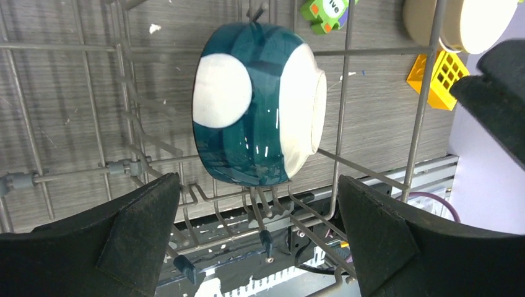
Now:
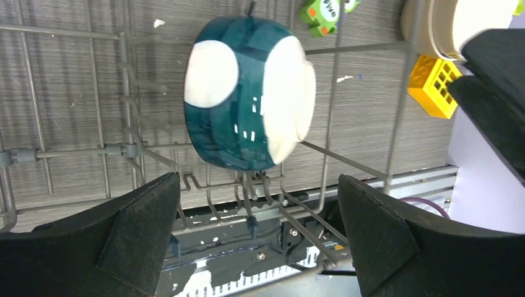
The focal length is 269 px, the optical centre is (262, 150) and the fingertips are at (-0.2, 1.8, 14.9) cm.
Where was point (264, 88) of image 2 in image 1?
[279, 105]
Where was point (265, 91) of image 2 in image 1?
[281, 107]
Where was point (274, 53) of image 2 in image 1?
[288, 66]
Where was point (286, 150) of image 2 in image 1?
[300, 163]
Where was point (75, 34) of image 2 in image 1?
[67, 48]
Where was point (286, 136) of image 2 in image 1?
[301, 149]
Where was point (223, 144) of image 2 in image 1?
[231, 161]
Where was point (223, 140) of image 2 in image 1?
[233, 157]
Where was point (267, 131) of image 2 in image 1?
[282, 147]
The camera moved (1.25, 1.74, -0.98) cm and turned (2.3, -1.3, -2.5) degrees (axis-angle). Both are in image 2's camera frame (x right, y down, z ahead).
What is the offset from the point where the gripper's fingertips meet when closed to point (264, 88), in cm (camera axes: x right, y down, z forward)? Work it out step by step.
In image 1: (279, 105)
Lens distortion: small
Without the rotation = (279, 105) rotated by (-2.3, 1.3, 2.5) degrees = (287, 117)
Disparity in y = 117 - 88 = 29 px
Pixels from centre = 117 - 150 = -33 px
Depth = (focal length × move down - pixels from centre × move ahead) / disparity = (269 × 1.74 - (-33) × (-0.98)) / 29 = (468.06 - 32.34) / 29 = 435.72 / 29 = 15.0 cm
Right of the camera = (x - centre x) × depth / focal length = (264 - 262) × 15.0 / 269 = 0.1 cm
Down from the camera = (y - centre y) × depth / focal length = (88 - 150) × 15.0 / 269 = -3.5 cm
From the fingertips = (right, down, depth) - fingertips = (0.1, -3.5, 15.0) - (-0.2, 1.8, 14.9) = (0.3, -5.3, 0.1) cm
Is that point where the fingertips would close? no
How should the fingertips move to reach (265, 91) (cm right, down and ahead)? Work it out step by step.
In image 1: (281, 107)
Lens distortion: small
Without the rotation = (281, 107) rotated by (-2.3, 1.3, 2.5) degrees = (289, 119)
Disparity in y = 119 - 91 = 28 px
Pixels from centre = 119 - 150 = -31 px
Depth = (focal length × move down - pixels from centre × move ahead) / disparity = (269 × 1.74 - (-31) × (-0.98)) / 28 = (468.06 - 30.38) / 28 = 437.68 / 28 = 15.6 cm
Right of the camera = (x - centre x) × depth / focal length = (265 - 262) × 15.6 / 269 = 0.2 cm
Down from the camera = (y - centre y) × depth / focal length = (91 - 150) × 15.6 / 269 = -3.4 cm
From the fingertips = (right, down, depth) - fingertips = (0.2, -3.4, 15.6) - (-0.2, 1.8, 14.9) = (0.4, -5.2, 0.7) cm
Is that point where the fingertips would close? no
